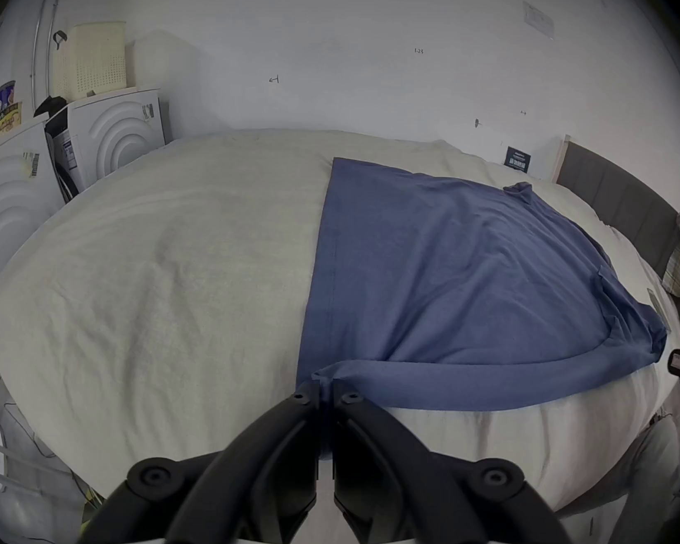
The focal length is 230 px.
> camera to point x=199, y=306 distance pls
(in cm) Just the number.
16.8
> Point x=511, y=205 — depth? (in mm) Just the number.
391
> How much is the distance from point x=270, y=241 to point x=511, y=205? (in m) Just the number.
0.463
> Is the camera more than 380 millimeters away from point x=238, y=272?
Nope
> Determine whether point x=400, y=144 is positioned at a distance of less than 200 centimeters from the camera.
Yep
